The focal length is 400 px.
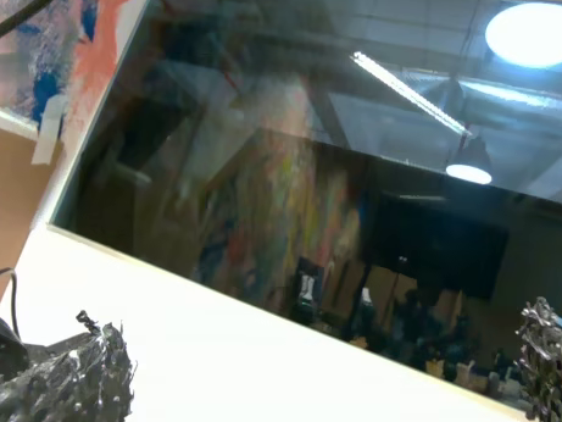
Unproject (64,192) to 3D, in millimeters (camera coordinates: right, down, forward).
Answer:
(-649, -57, 1252)

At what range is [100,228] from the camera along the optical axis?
1.22 meters

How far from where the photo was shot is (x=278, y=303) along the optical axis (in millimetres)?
1054

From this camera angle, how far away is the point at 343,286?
103.0 centimetres

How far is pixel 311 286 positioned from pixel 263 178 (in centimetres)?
34.7

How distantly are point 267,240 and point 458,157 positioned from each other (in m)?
0.58

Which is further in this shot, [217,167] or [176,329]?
[217,167]

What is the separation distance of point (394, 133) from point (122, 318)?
2.865 feet

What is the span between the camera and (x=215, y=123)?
1.27 m

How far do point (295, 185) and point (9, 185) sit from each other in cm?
75.8

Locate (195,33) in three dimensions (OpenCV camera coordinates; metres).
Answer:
(-0.286, -0.603, 1.371)

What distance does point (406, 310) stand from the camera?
970 mm

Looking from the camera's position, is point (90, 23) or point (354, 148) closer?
point (354, 148)

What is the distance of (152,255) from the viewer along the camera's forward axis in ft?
3.82

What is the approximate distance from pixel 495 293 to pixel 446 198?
0.27 meters

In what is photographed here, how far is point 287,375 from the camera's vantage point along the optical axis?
85.2 centimetres

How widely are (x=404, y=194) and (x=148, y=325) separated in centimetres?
73.4

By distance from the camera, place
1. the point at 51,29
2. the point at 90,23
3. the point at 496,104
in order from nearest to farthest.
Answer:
1. the point at 496,104
2. the point at 51,29
3. the point at 90,23

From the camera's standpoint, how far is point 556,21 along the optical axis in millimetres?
868

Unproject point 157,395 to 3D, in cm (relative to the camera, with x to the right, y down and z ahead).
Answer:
(-28.1, 42.6, 93.6)

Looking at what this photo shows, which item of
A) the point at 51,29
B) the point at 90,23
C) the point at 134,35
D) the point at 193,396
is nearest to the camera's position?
the point at 193,396

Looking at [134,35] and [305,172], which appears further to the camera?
[134,35]

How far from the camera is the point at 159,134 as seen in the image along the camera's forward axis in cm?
128.6
